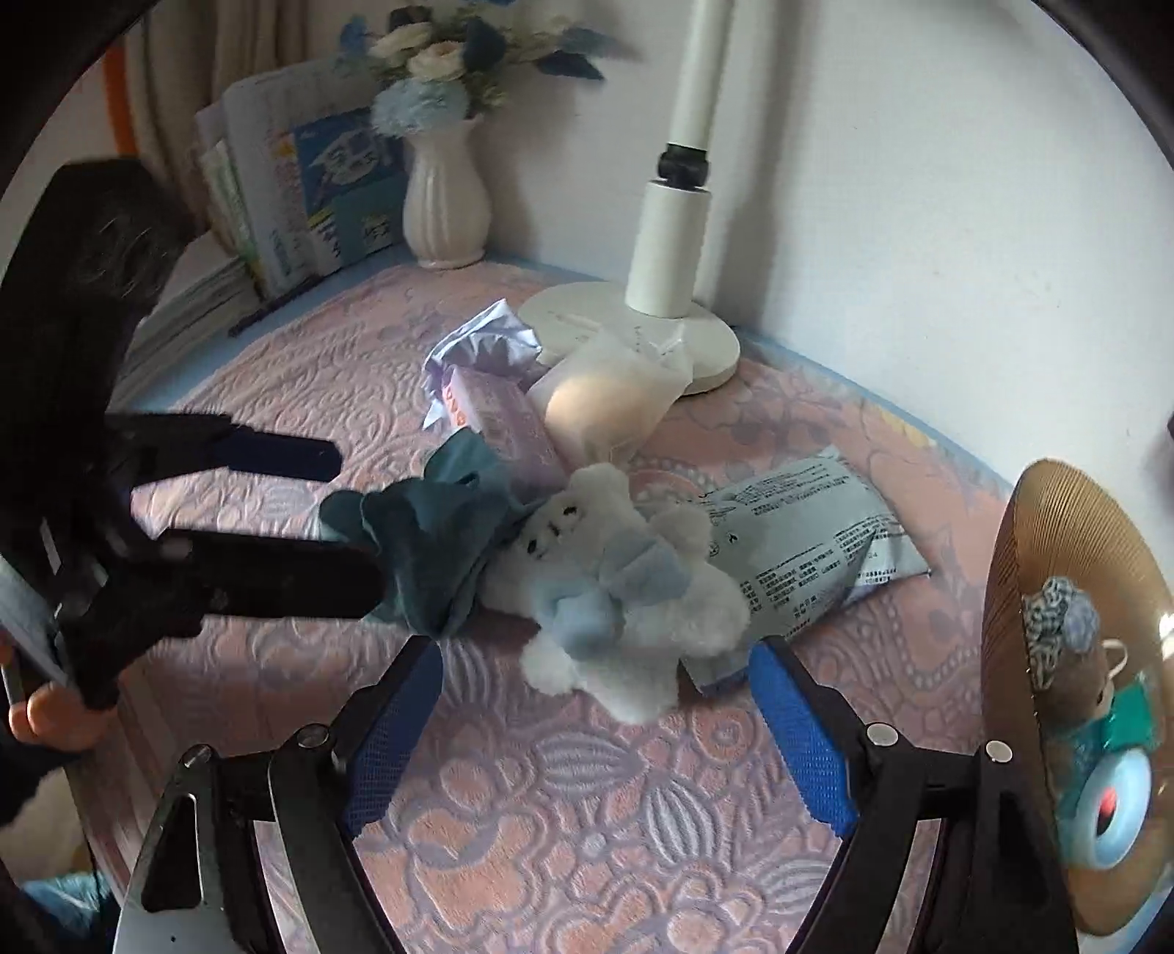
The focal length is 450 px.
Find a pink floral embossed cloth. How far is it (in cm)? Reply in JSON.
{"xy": [540, 823], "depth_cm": 13.0}
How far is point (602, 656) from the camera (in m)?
0.14
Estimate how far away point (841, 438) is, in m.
0.25
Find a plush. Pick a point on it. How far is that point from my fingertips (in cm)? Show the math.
Where the fingertips would meet: pixel (595, 645), depth ≈ 12.9 cm
Plush: pixel (621, 594), depth ≈ 13.9 cm
Forward = object depth - fingertip depth = 13.9 - 12.9 = 1.0 cm
Right of the fingertips ≈ 0.8 cm
Down from the fingertips ≈ -1.4 cm
Total distance = sqrt(forward^2 + right^2 + down^2) = sqrt(1.0^2 + 0.8^2 + (-1.4)^2) = 1.9 cm
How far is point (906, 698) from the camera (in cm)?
15.4
